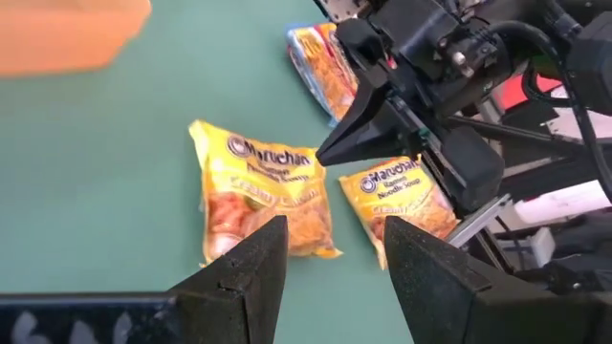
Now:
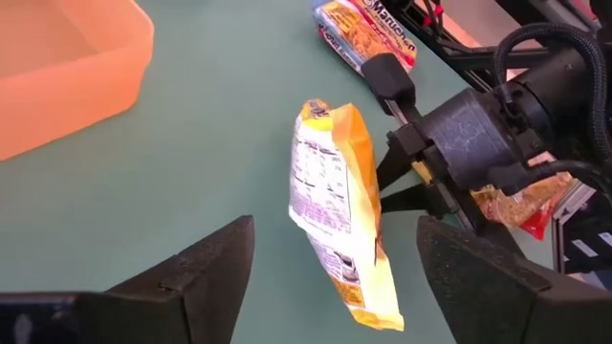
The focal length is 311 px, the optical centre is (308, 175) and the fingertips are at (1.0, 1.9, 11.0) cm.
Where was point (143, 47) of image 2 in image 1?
[134, 20]
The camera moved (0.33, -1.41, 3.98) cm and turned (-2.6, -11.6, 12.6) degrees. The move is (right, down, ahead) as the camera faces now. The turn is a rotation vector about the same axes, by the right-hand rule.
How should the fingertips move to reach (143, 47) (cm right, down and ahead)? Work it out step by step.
Match in image 1: (134, 20)
Lens distortion: small
With the camera's turn undone = (134, 20) rotated by (2.6, 11.6, -12.6) degrees = (178, 50)
Parallax in x = 178 − 143 = 35 px
Pixels from centre = 178 − 308 = -130 px
Depth = (focal length × move right − pixels from centre × move ahead) ÷ parallax = (311 × 0.33 − (-130) × 3.98) ÷ 35 = (102.63 − (-517.4)) ÷ 35 = 620.03 ÷ 35 = 17.7 cm
Right of the camera ≈ -9.5 cm
Down from the camera ≈ -7.4 cm
From the fingertips = (right, down, depth) − fingertips = (-9.5, -7.4, 17.7) − (1.0, 1.9, 11.0) = (-10.5, -9.3, 6.7) cm
Would closing now pinch that exact spot? no
